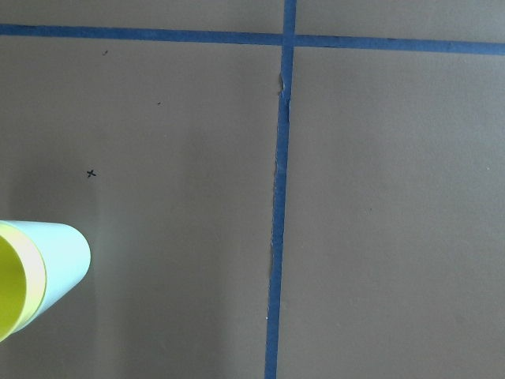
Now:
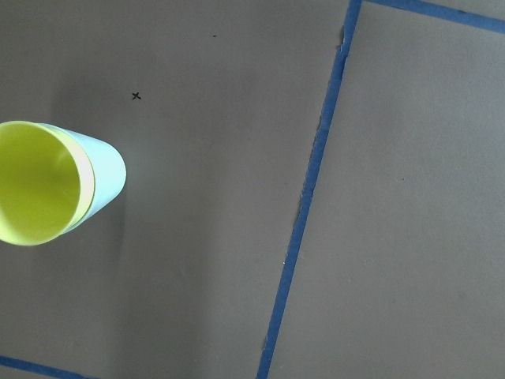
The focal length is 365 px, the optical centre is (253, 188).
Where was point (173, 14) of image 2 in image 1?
[116, 90]
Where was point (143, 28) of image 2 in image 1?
[89, 108]
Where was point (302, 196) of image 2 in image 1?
[272, 244]
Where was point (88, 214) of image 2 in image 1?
[43, 306]
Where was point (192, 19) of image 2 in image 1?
[135, 91]
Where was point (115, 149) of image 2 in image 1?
[76, 229]
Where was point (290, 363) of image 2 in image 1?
out of view
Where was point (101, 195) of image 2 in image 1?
[56, 282]
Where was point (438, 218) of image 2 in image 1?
[416, 242]
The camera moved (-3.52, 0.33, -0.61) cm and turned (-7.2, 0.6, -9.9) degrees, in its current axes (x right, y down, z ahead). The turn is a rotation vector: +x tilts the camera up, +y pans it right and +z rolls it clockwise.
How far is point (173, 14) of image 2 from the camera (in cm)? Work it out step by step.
Match in image 1: (116, 90)
Lens distortion: small
With the camera's turn undone = (116, 90) rotated by (7.2, -0.6, 9.9) degrees = (129, 14)
Shift in x = 129 - 173 = -44 px
Pixels from centre = 129 - 253 = -124 px
Depth = (focal length * move right - pixels from centre * move ahead) / shift = (365 * (-3.52) - (-124) * (-0.61)) / (-44) = (-1284.8 - 75.64) / (-44) = -1360.44 / (-44) = 30.9 cm
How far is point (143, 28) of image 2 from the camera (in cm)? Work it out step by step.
Match in image 1: (89, 108)
Lens distortion: small
With the camera's turn undone = (89, 108) rotated by (7.2, -0.6, 9.9) degrees = (98, 29)
Shift in x = 98 - 143 = -45 px
Pixels from centre = 98 - 253 = -155 px
Depth = (focal length * move right - pixels from centre * move ahead) / shift = (365 * (-3.52) - (-155) * (-0.61)) / (-45) = (-1284.8 - 94.55) / (-45) = -1379.35 / (-45) = 30.7 cm
